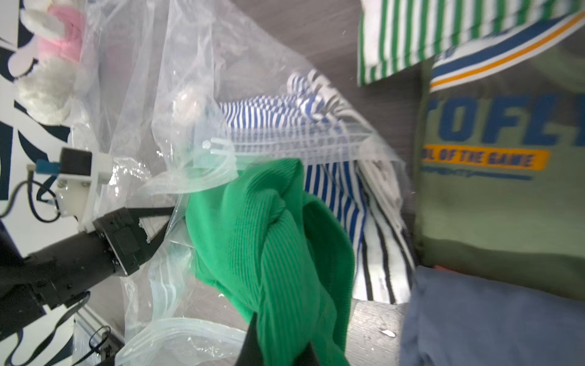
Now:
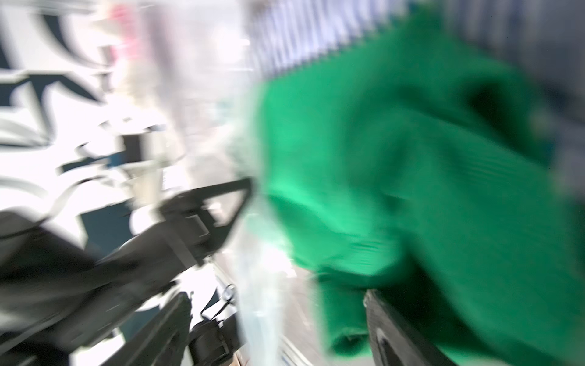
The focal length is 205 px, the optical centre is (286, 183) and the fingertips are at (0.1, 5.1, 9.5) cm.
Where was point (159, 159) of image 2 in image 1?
[100, 177]
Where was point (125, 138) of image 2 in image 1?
[67, 151]
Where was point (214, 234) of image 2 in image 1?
[143, 247]
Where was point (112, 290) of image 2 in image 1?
[28, 290]
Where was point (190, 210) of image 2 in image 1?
[127, 225]
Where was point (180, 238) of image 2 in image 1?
[118, 246]
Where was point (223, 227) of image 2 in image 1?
[151, 242]
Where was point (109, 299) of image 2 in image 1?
[24, 299]
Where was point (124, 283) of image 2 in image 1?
[42, 285]
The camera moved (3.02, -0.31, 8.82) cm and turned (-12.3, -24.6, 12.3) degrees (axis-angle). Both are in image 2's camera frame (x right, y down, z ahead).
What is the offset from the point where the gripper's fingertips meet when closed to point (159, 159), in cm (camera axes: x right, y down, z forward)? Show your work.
In image 1: (100, 177)
Lens distortion: small
With the camera's turn undone = (100, 177) rotated by (12.3, 24.6, -12.3) degrees = (218, 162)
Parallax in x = 218 - 159 = 59 px
Pixels from centre = 218 - 286 = -68 px
Depth = (focal length * move right - pixels from centre * move ahead) / parallax = (205 * 3.02 - (-68) * 8.82) / 59 = (619.1 - (-599.76)) / 59 = 1218.86 / 59 = 20.7 cm
Right of the camera = (x - centre x) * depth / focal length = (159 - 286) * 20.7 / 205 = -12.8 cm
Down from the camera = (y - centre y) * depth / focal length = (159 - 183) * 20.7 / 205 = -2.4 cm
Offset = (right, down, depth) - fingertips = (-12.8, -2.4, 20.7) - (0.1, 5.1, 9.5) = (-12.9, -7.5, 11.2) cm
Would the fingertips close on that exact spot? no
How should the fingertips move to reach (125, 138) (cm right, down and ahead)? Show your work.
In image 1: (67, 151)
Lens distortion: small
With the camera's turn undone = (67, 151) rotated by (12.3, 24.6, -12.3) degrees = (193, 148)
Parallax in x = 193 - 125 = 68 px
Pixels from centre = 193 - 286 = -93 px
Depth = (focal length * move right - pixels from centre * move ahead) / parallax = (205 * 3.02 - (-93) * 8.82) / 68 = (619.1 - (-820.26)) / 68 = 1439.36 / 68 = 21.2 cm
Right of the camera ~ -16.7 cm
Down from the camera ~ -4.3 cm
Offset = (right, down, depth) - fingertips = (-16.7, -4.3, 21.2) - (0.1, 5.1, 9.5) = (-16.8, -9.4, 11.7) cm
Would the fingertips close on that exact spot? no
